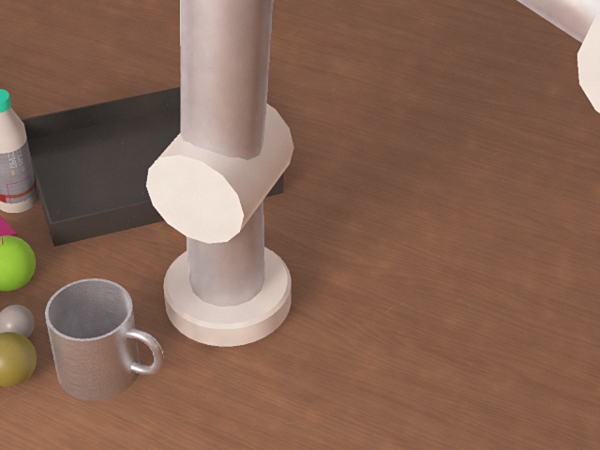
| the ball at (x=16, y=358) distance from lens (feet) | 3.8 |
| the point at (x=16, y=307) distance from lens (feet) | 4.1 |
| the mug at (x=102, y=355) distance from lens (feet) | 3.8 |
